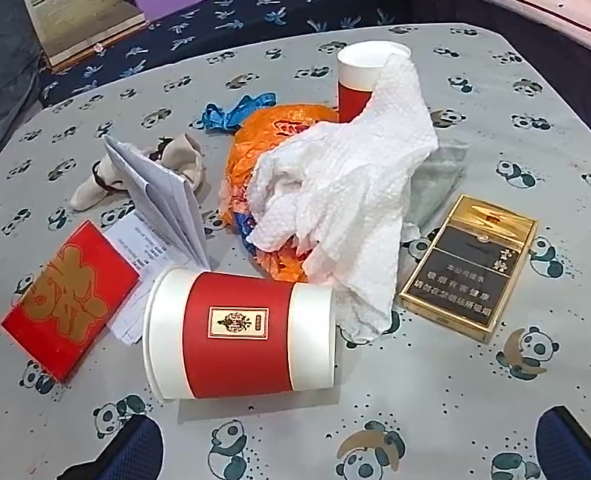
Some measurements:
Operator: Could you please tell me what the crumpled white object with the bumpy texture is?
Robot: It looks like a crumpled paper towel.
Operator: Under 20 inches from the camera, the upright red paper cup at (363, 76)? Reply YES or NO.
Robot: YES
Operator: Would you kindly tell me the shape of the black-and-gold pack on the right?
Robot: The pack is a flat rectangular box.
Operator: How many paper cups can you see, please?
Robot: Two paper cups.
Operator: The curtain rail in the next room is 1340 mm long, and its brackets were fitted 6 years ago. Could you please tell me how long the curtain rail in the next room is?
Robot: The curtain rail is 1340 mm long.
